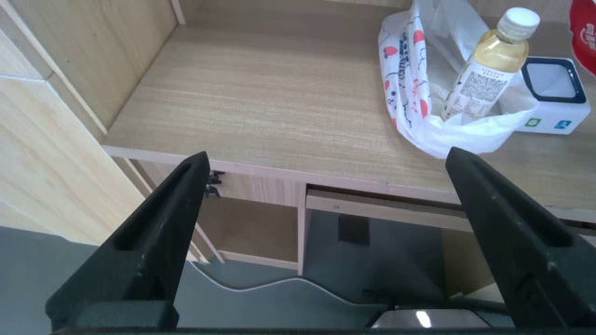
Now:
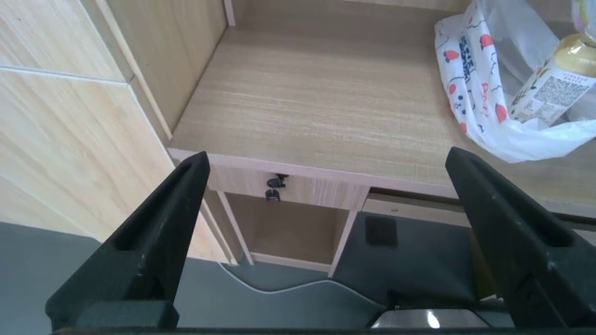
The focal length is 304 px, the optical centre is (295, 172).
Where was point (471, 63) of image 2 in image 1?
[406, 59]
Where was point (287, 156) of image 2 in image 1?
[217, 152]
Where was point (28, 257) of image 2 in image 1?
out of view
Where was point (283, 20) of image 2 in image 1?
[234, 18]
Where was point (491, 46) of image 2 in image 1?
[421, 42]
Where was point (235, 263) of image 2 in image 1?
[205, 261]
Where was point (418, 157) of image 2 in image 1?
[350, 153]
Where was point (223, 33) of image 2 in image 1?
[172, 31]
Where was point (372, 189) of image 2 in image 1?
[308, 185]
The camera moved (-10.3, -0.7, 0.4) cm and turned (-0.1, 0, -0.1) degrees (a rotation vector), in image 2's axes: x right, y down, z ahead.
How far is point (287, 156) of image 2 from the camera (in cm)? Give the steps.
In image 1: (217, 152)
Lens distortion: small
With the camera's turn undone = (217, 152) rotated by (0.1, 0, 0.1) degrees = (217, 151)
Parallax in x = 217 - 287 = -70 px
Pixels from centre = 217 - 295 = -78 px
Depth = (focal length * move right - pixels from centre * move ahead) / parallax = (304 * (-10.3) - (-78) * 0.4) / (-70) = (-3131.2 - (-31.2)) / (-70) = -3100 / (-70) = 44.3 cm
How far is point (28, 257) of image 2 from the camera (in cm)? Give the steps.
In image 1: out of view, so can't triangulate
Depth by eye: about 106.2 cm
